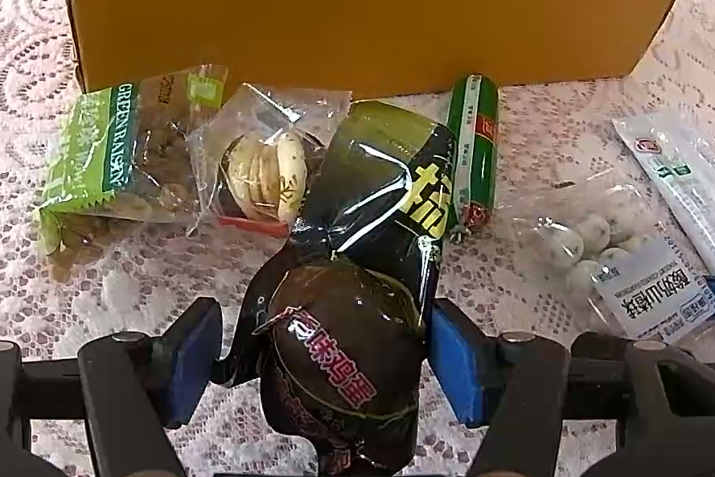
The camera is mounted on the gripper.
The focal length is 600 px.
[INFO] the dark snack packet - width (m): 0.043
[INFO] the dark snack packet depth (from camera) (m): 0.128
